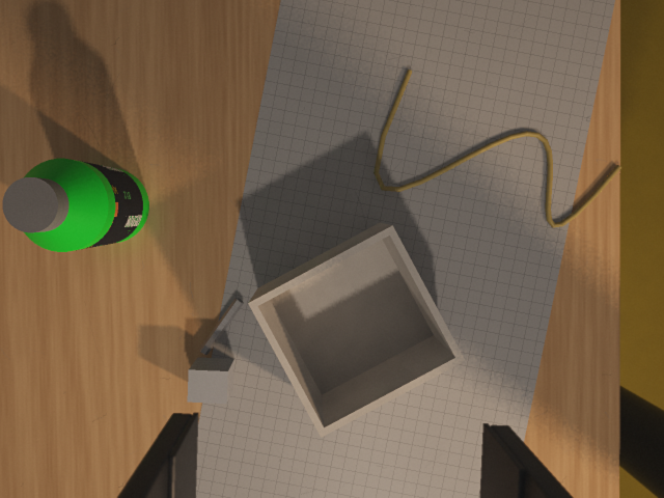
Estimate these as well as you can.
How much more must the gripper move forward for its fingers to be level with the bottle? About 6.3 inches
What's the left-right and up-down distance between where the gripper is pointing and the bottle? Left by 5.6 inches and up by 2.7 inches
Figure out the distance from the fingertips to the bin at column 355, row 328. About 10.2 inches
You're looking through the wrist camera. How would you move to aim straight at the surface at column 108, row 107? Left by 6.3 inches and up by 5.6 inches
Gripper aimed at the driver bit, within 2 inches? No
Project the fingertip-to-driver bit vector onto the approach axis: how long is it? About 9.9 inches
